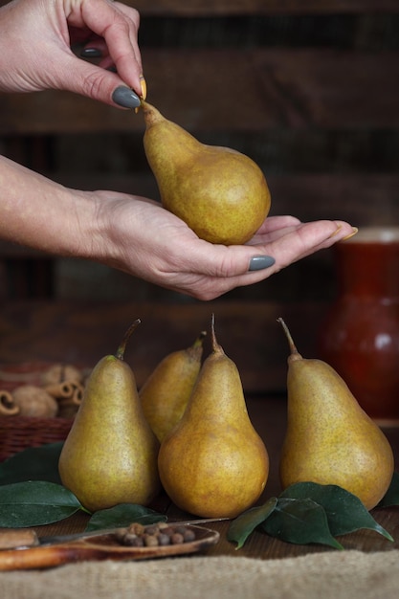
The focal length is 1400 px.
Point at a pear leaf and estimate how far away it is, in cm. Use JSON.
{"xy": [337, 507], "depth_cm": 92.1}
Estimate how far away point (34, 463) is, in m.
1.064
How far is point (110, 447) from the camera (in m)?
0.967
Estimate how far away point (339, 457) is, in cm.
95.5
